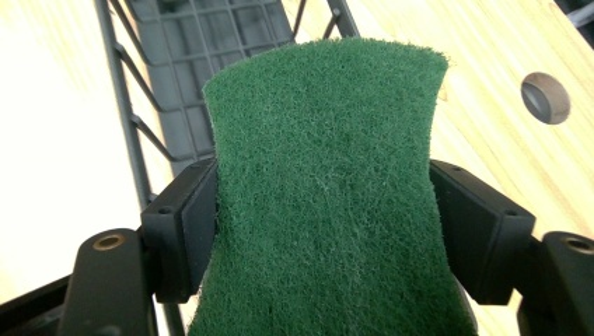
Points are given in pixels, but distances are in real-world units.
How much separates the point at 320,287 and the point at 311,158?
0.104 ft

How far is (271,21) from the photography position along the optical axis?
0.604ft

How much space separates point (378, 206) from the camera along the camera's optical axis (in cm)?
7.6

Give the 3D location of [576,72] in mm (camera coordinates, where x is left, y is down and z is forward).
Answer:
(-256, -87, 277)

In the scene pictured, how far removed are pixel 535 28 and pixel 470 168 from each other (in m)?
0.16

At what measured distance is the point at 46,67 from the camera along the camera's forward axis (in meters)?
0.20

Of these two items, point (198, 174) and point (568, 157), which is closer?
point (198, 174)

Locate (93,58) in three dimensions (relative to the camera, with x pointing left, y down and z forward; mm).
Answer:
(136, -73, 202)

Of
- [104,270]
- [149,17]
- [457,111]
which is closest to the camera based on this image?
[104,270]

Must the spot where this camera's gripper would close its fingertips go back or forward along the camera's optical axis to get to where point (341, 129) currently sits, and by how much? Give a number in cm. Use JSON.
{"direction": "back", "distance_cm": 3.2}

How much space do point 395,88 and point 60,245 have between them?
197 mm

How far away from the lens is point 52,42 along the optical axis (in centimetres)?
20.0

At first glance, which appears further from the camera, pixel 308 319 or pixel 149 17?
pixel 149 17

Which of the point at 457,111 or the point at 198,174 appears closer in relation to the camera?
the point at 198,174

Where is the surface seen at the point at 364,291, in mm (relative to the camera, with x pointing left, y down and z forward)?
(-16, 29, 71)

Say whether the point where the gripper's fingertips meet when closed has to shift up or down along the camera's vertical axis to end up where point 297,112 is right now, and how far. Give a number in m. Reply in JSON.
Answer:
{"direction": "up", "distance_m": 0.021}

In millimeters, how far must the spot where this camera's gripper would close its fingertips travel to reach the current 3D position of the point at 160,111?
96

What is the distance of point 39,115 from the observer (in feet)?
0.61

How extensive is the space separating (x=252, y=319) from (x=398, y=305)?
0.112 ft

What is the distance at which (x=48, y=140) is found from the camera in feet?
0.61

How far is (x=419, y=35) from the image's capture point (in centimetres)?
25.5

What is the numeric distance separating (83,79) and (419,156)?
215mm

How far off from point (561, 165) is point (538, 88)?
7.1 cm

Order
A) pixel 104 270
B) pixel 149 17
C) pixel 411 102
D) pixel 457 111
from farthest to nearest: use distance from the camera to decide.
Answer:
1. pixel 457 111
2. pixel 149 17
3. pixel 411 102
4. pixel 104 270

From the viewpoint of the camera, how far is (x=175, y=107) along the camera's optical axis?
15.8 centimetres

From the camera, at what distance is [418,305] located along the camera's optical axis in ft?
0.23

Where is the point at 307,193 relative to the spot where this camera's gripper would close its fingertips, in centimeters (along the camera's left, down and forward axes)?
(0.6, 0.0, -3.5)
